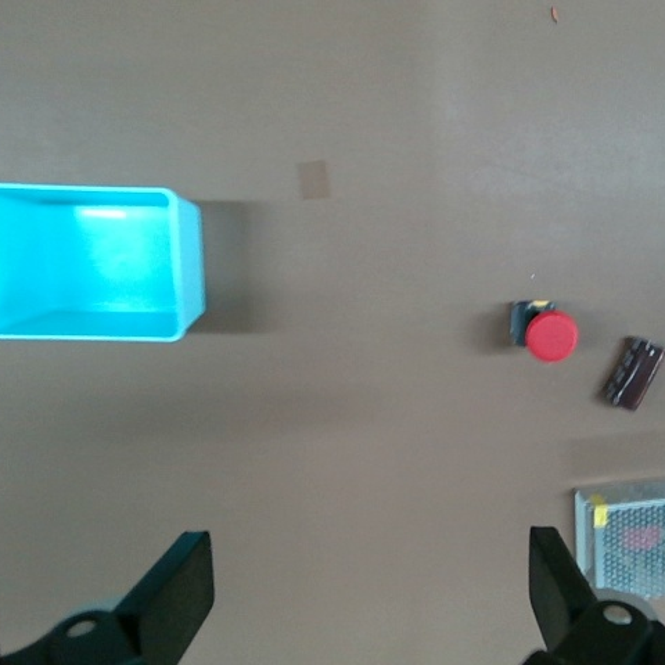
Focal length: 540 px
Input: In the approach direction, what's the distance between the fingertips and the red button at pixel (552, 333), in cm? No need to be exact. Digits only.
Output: 23
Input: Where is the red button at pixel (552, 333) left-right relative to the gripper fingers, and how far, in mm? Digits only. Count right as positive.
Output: 115
